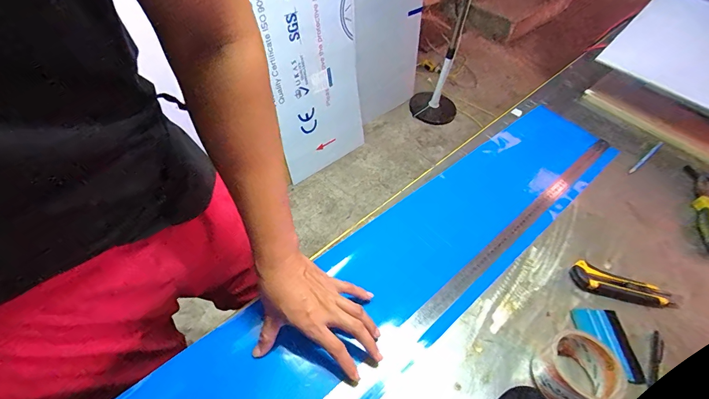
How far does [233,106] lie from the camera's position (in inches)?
12.53

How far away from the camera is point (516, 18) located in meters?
2.246

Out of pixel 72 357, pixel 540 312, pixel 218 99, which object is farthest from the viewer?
pixel 540 312

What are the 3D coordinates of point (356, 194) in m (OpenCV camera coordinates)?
(0.007, -0.021, 1.578)

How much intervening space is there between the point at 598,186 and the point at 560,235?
179 mm

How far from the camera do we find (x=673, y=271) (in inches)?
22.42

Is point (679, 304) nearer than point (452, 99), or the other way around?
point (679, 304)

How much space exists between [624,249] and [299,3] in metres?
1.233

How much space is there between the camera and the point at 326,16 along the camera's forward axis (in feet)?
5.049

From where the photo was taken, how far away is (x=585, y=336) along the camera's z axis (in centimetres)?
44.8

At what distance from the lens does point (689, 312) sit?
1.777ft

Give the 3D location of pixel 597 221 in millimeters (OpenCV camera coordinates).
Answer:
(436, 40, 624)

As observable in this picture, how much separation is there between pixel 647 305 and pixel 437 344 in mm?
339

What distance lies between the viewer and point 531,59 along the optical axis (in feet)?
7.425

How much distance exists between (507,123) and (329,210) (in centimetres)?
90.1

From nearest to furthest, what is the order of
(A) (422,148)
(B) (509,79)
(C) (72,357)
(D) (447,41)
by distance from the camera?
(C) (72,357)
(A) (422,148)
(D) (447,41)
(B) (509,79)

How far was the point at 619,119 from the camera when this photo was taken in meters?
0.821

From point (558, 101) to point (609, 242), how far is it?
47.7cm

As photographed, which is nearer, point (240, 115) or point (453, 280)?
point (240, 115)

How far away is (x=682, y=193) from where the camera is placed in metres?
0.692

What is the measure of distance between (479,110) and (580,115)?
1.171m

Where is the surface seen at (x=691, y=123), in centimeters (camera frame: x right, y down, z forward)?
(76.1, -17.2, 78.5)
